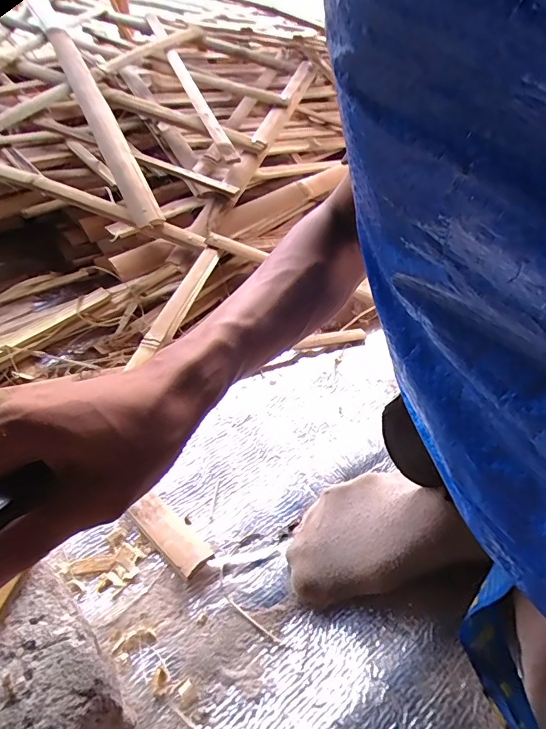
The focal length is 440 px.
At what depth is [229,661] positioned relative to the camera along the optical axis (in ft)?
1.04

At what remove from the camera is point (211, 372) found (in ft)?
0.84

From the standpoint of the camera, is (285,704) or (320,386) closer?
(285,704)

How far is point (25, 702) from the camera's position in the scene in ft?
0.72

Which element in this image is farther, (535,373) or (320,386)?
(320,386)

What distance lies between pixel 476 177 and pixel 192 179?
562 millimetres

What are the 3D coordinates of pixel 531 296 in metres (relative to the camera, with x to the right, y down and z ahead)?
(0.092, -0.024, 0.157)

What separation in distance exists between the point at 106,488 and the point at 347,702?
0.23 m

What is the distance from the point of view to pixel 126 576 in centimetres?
35.4

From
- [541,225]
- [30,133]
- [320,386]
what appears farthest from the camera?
[30,133]

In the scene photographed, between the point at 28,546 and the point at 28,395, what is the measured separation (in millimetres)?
67

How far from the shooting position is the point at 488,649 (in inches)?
10.93

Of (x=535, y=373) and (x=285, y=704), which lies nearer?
(x=535, y=373)

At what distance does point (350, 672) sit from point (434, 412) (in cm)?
20.9

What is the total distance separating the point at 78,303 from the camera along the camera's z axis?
0.56 metres

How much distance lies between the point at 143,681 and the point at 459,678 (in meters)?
0.22

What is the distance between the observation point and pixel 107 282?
67.3 centimetres

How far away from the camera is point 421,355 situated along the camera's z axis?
0.24 meters

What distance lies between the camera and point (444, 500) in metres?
0.35

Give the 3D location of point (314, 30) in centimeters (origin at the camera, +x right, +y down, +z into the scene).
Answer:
(8.1, -65.4, 87.0)

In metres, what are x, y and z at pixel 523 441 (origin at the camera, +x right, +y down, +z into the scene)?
(0.116, 0.036, 0.205)

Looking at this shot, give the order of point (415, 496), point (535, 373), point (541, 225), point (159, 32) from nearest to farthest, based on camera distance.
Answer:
point (541, 225)
point (535, 373)
point (415, 496)
point (159, 32)

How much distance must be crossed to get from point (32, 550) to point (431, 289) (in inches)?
8.50
